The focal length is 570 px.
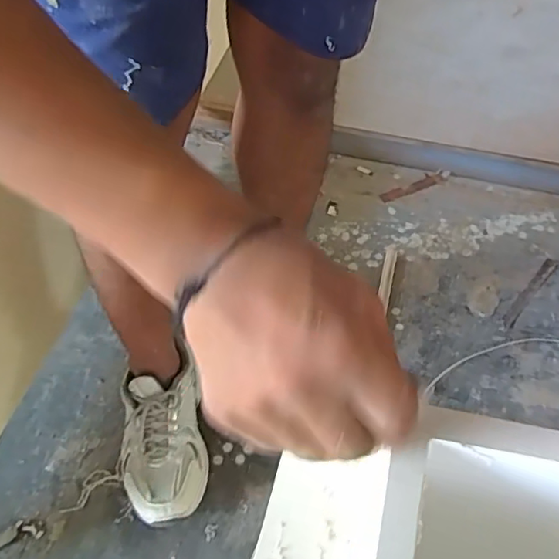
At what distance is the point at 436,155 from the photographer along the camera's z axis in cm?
111.2

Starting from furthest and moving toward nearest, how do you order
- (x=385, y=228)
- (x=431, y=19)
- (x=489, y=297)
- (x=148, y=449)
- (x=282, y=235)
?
1. (x=431, y=19)
2. (x=385, y=228)
3. (x=489, y=297)
4. (x=148, y=449)
5. (x=282, y=235)

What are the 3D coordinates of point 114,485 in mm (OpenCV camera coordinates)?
(-221, 279, 778)

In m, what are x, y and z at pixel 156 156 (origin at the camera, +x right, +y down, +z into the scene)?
(-0.048, -0.049, 0.234)

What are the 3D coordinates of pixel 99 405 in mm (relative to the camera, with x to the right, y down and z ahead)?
(-261, 186, 849)

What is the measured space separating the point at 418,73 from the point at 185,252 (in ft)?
3.937

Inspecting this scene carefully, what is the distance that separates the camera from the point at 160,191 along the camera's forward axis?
23.5 centimetres

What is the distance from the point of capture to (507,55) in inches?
51.14

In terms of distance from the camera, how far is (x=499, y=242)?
39.55 inches

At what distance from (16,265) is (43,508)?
32.0cm

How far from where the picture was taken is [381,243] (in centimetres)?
101.5

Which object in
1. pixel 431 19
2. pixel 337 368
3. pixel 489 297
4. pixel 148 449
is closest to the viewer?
pixel 337 368

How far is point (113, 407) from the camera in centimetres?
84.7

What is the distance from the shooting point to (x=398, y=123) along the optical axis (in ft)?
3.885

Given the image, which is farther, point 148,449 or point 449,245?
point 449,245

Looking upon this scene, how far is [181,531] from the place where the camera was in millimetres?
733

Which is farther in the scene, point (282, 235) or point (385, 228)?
point (385, 228)

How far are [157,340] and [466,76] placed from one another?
0.965m

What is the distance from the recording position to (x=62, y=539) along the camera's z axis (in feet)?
2.414

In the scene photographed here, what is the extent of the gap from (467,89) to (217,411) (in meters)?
1.207

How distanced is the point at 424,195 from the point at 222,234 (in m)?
0.901
